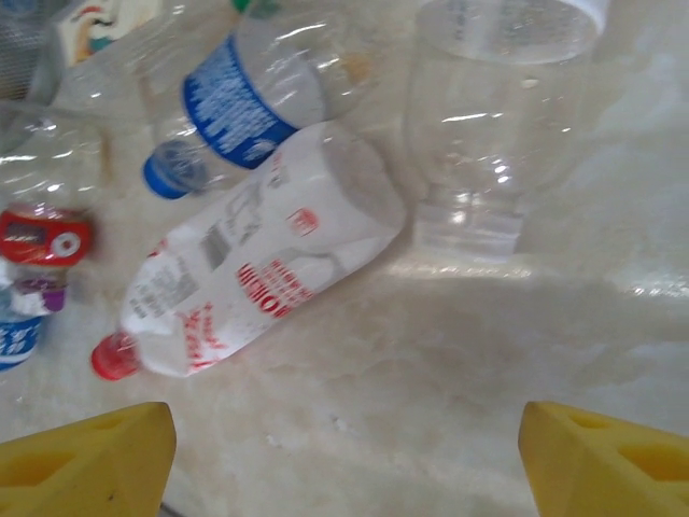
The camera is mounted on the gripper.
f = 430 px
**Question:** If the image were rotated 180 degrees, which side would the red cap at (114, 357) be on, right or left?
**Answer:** right

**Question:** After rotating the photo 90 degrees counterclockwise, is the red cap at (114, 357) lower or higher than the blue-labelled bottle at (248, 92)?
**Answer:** lower

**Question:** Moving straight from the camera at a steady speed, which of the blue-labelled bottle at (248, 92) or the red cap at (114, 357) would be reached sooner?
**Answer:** the blue-labelled bottle

